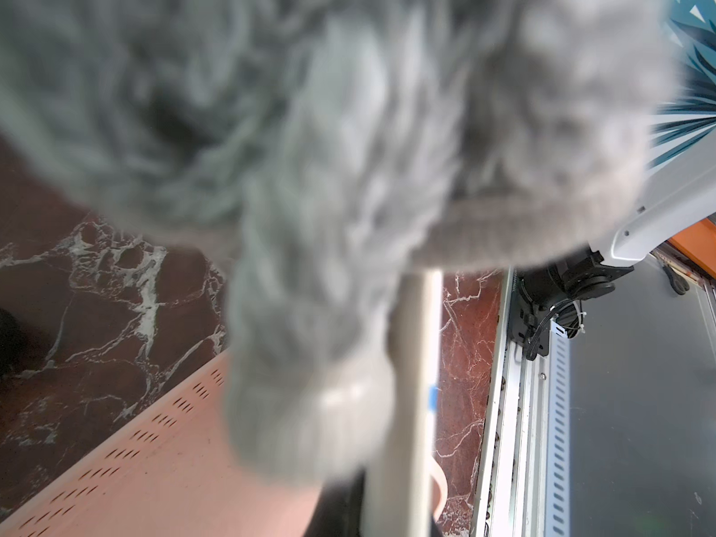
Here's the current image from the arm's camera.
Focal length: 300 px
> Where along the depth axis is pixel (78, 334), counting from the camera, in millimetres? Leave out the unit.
289
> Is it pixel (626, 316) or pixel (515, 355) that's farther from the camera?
pixel (626, 316)
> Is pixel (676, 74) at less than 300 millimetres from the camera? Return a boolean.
false
